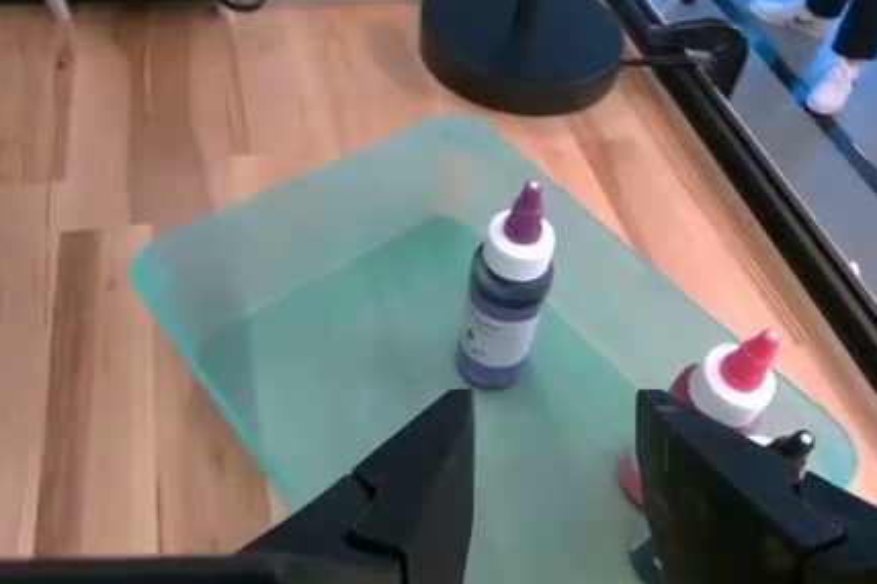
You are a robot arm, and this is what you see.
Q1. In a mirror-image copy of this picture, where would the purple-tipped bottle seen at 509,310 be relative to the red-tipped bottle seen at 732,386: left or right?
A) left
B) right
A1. B)

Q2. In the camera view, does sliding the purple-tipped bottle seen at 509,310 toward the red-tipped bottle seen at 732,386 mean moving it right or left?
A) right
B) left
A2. A)

